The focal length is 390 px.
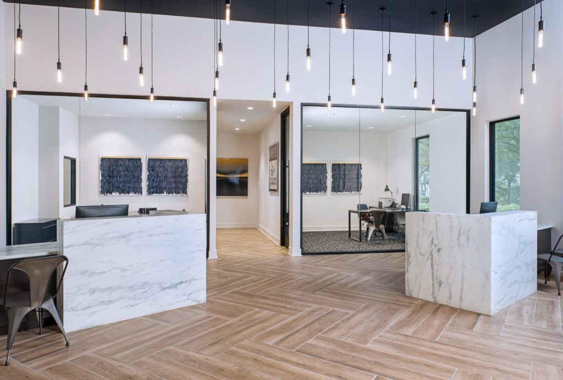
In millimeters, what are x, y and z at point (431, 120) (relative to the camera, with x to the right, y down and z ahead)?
(2768, -1290, 7211)

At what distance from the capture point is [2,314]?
3.22 metres

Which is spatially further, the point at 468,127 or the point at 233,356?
the point at 468,127

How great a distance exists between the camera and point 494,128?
694 cm

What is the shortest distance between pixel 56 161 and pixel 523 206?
7.13 meters

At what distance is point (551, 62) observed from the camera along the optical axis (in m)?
5.71

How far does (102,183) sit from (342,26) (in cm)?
436

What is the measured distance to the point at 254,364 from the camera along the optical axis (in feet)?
8.93

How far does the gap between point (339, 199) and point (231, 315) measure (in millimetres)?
3692

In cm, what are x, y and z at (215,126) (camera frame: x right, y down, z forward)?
(-110, -105, 647)

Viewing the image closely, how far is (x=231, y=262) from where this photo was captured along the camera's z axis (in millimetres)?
6188

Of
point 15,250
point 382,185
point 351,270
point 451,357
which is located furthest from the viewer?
point 382,185

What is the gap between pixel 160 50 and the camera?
6.19 m

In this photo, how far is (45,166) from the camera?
5.70 metres

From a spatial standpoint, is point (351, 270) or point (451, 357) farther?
point (351, 270)

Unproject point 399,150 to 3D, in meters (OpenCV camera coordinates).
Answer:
(2.11, -0.70, 6.98)

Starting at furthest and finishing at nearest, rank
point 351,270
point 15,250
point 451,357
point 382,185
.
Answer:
point 382,185
point 351,270
point 15,250
point 451,357

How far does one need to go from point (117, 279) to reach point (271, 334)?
149cm

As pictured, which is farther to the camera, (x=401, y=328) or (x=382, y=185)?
(x=382, y=185)

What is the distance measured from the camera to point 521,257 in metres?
4.25

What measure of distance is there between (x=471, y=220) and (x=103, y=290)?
3531 mm

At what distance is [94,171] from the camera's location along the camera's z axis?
5.91 m

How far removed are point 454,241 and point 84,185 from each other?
5.14m
